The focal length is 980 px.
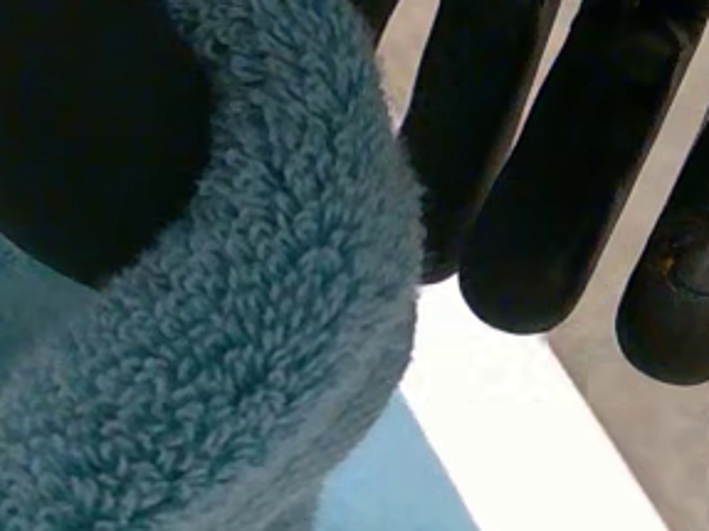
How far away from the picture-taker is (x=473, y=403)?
1.910 feet

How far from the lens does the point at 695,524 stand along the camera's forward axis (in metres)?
0.64

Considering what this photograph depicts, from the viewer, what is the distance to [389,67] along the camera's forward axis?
84.7cm

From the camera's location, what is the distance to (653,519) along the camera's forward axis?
638 mm

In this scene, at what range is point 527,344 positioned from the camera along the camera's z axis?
0.69 m

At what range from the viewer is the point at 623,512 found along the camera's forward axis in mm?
616

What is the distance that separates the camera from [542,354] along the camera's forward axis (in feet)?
2.28

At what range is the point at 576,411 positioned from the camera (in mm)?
671

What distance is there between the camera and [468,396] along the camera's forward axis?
0.58 meters
